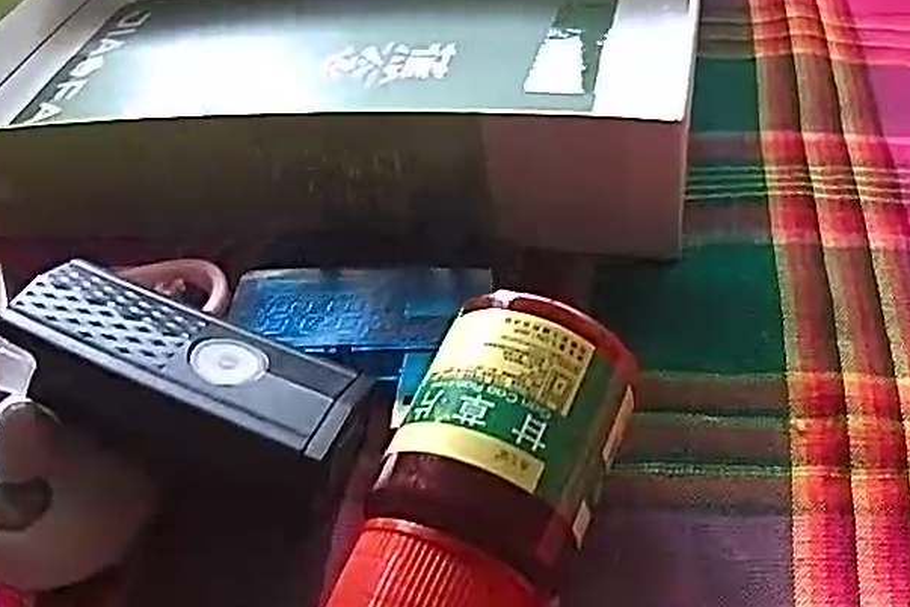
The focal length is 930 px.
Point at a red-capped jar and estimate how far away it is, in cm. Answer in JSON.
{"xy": [480, 505], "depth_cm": 12.1}
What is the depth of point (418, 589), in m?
0.116
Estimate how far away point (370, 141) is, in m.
0.173
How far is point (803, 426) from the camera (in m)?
0.159
